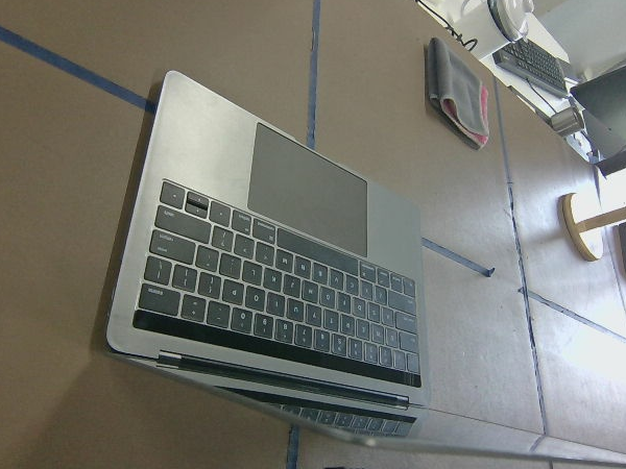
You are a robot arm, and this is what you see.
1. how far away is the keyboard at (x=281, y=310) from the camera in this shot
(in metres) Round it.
Approximately 0.37 metres.
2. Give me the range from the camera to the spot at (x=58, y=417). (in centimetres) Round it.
26 centimetres, roughly.
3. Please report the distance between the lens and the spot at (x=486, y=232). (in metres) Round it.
It's roughly 0.66 metres from the lens.
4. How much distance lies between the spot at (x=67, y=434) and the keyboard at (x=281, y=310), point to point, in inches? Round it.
Around 6 inches, point to point.
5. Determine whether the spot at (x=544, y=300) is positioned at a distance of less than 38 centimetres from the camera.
No.
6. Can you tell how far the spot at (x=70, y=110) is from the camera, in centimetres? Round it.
Approximately 32 centimetres.
